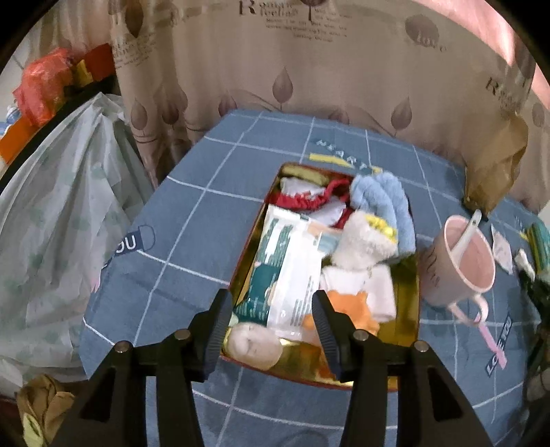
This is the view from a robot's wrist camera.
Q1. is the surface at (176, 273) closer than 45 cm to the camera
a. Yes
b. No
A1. a. Yes

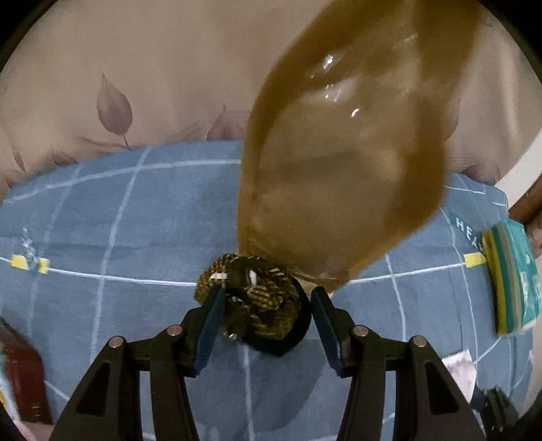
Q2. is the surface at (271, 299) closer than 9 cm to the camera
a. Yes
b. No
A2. b. No

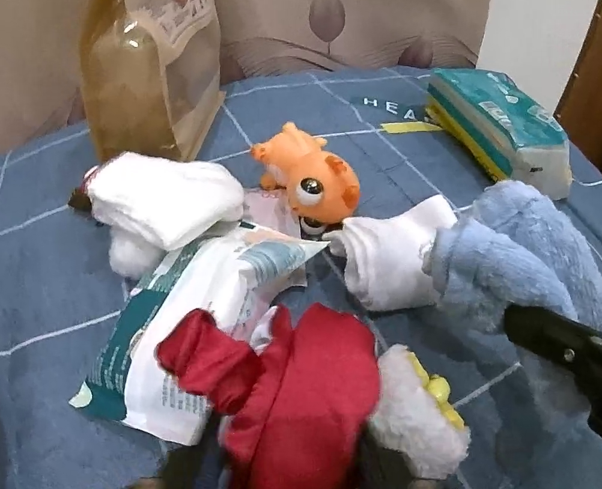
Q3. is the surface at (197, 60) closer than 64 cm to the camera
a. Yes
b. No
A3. a. Yes

